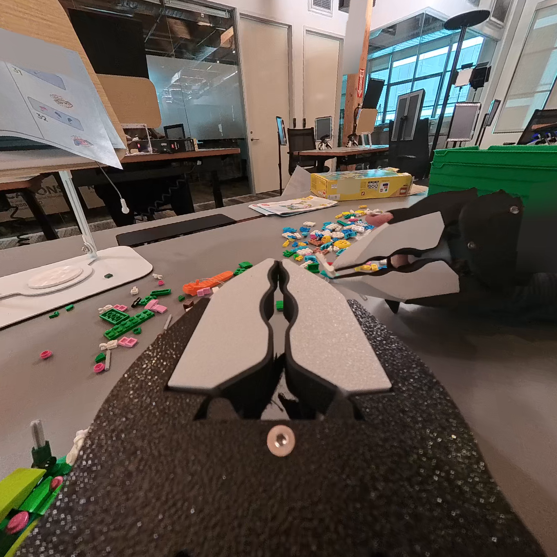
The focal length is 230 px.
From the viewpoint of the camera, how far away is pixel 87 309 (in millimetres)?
287

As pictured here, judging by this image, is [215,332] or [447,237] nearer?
[215,332]

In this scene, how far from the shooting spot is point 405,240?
18.0 centimetres

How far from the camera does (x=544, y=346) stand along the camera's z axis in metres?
0.208

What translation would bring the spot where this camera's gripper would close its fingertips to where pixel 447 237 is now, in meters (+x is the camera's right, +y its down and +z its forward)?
(0.136, -0.024, 0.045)

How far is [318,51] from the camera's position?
4059mm

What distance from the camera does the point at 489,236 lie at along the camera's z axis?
0.174 m

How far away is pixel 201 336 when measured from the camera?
7.9 cm

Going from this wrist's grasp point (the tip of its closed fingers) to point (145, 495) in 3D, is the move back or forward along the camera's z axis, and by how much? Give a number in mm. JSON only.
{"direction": "back", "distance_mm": 102}

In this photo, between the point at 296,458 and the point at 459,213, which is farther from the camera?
the point at 459,213

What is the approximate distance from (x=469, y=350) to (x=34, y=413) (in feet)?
1.169

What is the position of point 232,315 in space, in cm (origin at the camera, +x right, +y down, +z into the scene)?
(-1.7, 1.4, 8.7)

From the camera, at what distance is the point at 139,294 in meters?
0.310

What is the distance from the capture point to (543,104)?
480.0 centimetres

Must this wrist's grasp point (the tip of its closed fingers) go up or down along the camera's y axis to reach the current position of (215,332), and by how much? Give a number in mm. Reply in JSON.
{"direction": "down", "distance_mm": 28}

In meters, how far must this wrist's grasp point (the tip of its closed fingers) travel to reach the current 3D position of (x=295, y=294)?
0.049

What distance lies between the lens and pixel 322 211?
62.2 cm

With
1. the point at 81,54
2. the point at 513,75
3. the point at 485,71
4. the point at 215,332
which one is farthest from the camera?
the point at 513,75

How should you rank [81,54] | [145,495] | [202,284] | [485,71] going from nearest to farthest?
[145,495], [202,284], [81,54], [485,71]

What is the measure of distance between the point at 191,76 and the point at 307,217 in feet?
12.909

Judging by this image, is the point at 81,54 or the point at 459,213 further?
the point at 81,54

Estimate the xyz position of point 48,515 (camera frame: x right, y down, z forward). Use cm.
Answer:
(-4.2, 4.3, 4.3)

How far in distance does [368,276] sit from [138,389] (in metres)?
0.161

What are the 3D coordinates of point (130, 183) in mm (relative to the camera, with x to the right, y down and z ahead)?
(-938, -603, 1480)

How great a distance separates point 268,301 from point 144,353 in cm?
4.7

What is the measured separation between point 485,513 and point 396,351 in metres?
0.037

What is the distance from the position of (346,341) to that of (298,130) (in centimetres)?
417.7
